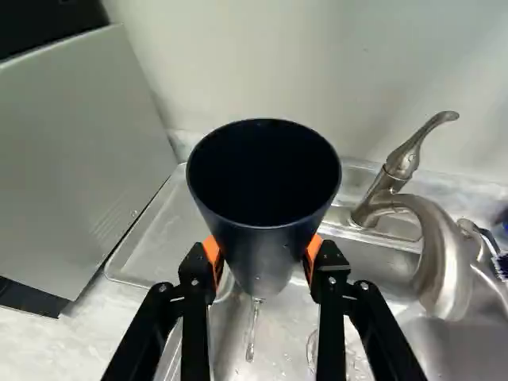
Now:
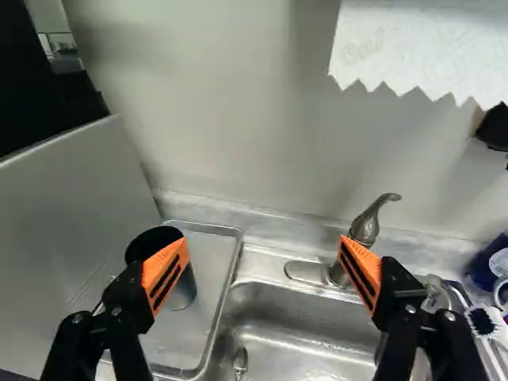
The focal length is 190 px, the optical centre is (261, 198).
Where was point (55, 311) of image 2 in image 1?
[81, 237]
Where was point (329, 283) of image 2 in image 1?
[350, 225]
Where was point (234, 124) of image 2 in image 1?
[254, 36]
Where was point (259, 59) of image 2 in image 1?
out of view
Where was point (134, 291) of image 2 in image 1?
on the gripper
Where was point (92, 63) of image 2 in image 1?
out of view
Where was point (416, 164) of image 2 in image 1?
[471, 88]
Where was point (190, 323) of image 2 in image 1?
hidden
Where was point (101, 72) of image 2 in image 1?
out of view
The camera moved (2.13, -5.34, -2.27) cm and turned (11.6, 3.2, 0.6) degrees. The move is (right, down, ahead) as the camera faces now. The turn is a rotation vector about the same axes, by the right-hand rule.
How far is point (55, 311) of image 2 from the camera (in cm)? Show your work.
In image 1: (81, 237)
Lens distortion: too large to triangulate
Depth ≈ 28.0 cm
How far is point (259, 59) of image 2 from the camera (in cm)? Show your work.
In image 1: out of view, so can't triangulate
Depth ≈ 31.1 cm
